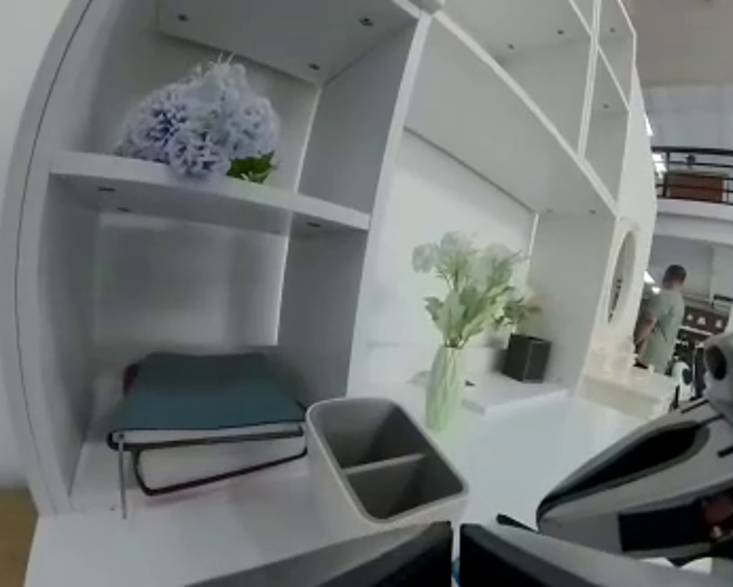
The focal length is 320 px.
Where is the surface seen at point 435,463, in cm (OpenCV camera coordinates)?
(5.1, 13.5, 22.7)

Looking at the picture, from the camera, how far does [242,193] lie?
10.08 inches

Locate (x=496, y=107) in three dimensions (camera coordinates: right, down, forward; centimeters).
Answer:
(18.4, -30.1, 45.7)

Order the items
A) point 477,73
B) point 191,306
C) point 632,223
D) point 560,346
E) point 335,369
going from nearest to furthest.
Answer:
point 335,369, point 477,73, point 191,306, point 560,346, point 632,223

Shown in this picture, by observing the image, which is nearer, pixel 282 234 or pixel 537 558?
pixel 537 558

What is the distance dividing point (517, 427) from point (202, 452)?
47.3cm

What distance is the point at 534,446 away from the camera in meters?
0.40

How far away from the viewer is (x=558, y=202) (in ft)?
2.47

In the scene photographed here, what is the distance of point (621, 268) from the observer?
1549mm

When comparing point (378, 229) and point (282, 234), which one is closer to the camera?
point (378, 229)

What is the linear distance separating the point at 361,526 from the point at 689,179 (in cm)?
530.9

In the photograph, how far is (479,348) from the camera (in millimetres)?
804

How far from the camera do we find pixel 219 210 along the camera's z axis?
0.33m

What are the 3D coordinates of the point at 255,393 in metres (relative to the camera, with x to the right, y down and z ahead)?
(-0.112, 0.093, 0.308)

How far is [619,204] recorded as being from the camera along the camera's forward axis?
68.4 centimetres

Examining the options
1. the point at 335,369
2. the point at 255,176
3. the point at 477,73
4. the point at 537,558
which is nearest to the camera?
the point at 537,558

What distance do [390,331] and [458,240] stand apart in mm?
300

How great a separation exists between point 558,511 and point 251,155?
28.4cm

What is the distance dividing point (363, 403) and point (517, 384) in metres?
0.58

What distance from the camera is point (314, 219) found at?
30.7 centimetres

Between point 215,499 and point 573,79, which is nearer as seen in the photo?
point 215,499

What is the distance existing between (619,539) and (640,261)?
7.576ft

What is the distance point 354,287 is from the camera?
0.33 m
